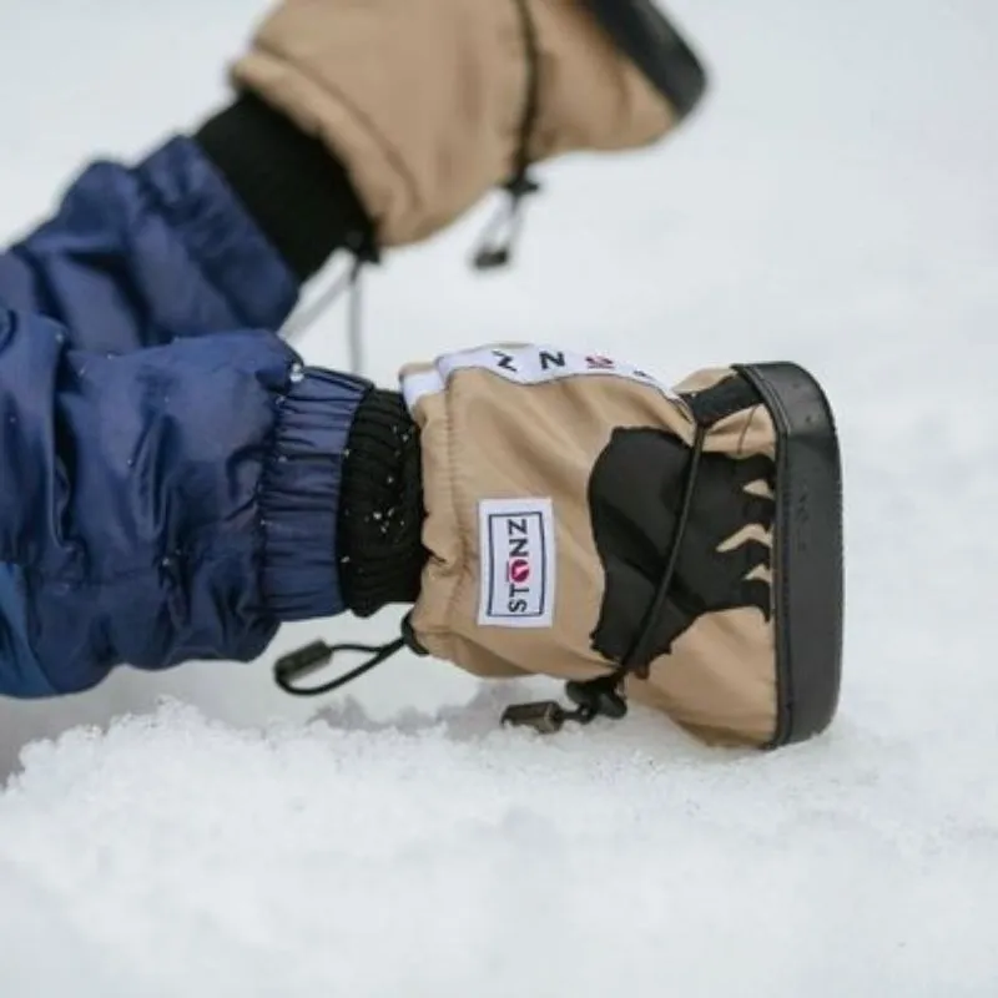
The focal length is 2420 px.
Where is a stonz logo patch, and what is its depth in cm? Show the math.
Location: (517, 563)
Endpoints: (515, 499), (517, 626)
Size in pixels = sqrt((517 - 515)**2 + (626 - 499)**2) = 127 px
Actual size ~ 4.3 cm
Depth = focal length * actual size / size in pixels = 2420 * 4.3 / 127 = 81.9 cm
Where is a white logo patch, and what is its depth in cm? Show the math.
Location: (524, 371)
Endpoints: (402, 378), (669, 388)
Size in pixels = sqrt((669 - 402)**2 + (388 - 378)**2) = 267 px
Actual size ~ 9.4 cm
Depth = focal length * actual size / size in pixels = 2420 * 9.4 / 267 = 85.2 cm
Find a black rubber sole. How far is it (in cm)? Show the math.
Location: (805, 550)
Endpoints: (797, 367), (809, 737)
Size in pixels = sqrt((809 - 797)**2 + (737 - 367)**2) = 370 px
Actual size ~ 12.7 cm
Depth = focal length * actual size / size in pixels = 2420 * 12.7 / 370 = 83.1 cm
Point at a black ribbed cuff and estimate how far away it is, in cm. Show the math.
Location: (382, 507)
Endpoints: (374, 611), (384, 392)
Size in pixels = sqrt((384 - 374)**2 + (611 - 392)**2) = 219 px
Actual size ~ 7.6 cm
Depth = focal length * actual size / size in pixels = 2420 * 7.6 / 219 = 84.0 cm
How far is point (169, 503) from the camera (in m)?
0.817
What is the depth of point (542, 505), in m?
0.825
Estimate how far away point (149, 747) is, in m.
0.772
